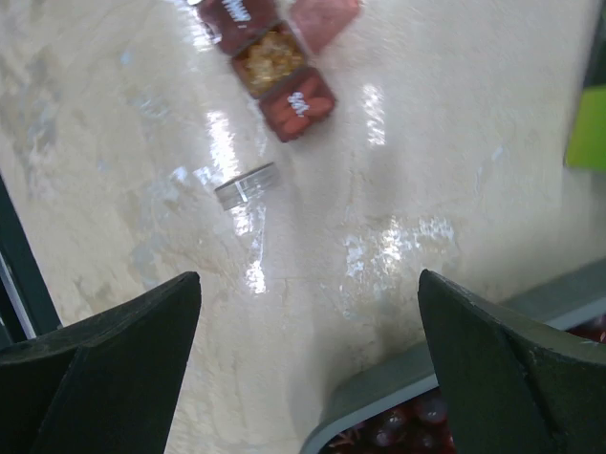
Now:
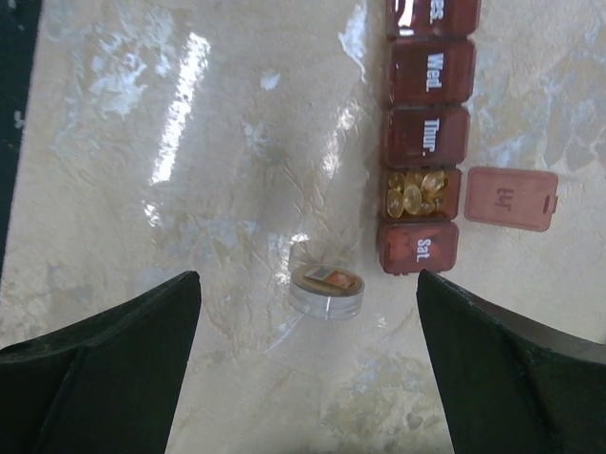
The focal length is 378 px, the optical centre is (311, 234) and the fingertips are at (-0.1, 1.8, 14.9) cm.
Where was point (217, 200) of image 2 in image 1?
[145, 168]
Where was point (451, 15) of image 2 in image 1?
out of view
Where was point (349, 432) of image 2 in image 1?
[376, 315]
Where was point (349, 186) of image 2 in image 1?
[228, 96]
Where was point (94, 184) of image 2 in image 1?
[67, 206]
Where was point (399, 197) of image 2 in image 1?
[253, 75]
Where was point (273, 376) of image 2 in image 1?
[276, 291]
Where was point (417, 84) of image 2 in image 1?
out of view
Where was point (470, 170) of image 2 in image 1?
[290, 13]
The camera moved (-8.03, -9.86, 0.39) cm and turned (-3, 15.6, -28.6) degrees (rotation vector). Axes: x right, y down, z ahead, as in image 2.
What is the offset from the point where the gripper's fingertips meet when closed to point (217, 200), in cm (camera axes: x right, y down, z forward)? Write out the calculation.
In image 1: (145, 168)
Lens distortion: small
Without the rotation = (145, 168) rotated by (3, -15.6, 28.6) degrees = (74, 23)
Shift in y = 23 - 200 = -177 px
Pixels from centre = 23 - 234 = -211 px
Depth = (focal length * move down - pixels from centre * move ahead) / shift = (378 * (-9.86) - (-211) * 0.39) / (-177) = (-3727.08 - (-82.29)) / (-177) = -3644.79 / (-177) = 20.6 cm
Right of the camera = (x - centre x) * depth / focal length = (217 - 311) * 20.6 / 378 = -5.1 cm
Down from the camera = (y - centre y) * depth / focal length = (200 - 234) * 20.6 / 378 = -1.9 cm
Offset = (right, down, depth) - fingertips = (-5.1, -1.9, 20.6) - (-0.1, 1.8, 14.9) = (-5.0, -3.7, 5.7) cm
Between the fingers? no
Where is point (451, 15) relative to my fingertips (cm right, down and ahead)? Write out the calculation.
In image 1: out of view, so can't triangulate
Depth: about 16.0 cm
Right of the camera = (x - centre x) * depth / focal length = (451 - 311) * 16.0 / 378 = 5.9 cm
Down from the camera = (y - centre y) * depth / focal length = (15 - 234) * 16.0 / 378 = -9.3 cm
Offset = (right, down, depth) - fingertips = (5.9, -9.3, 16.0) - (-0.1, 1.8, 14.9) = (6.0, -11.1, 1.1) cm
Between the fingers? no
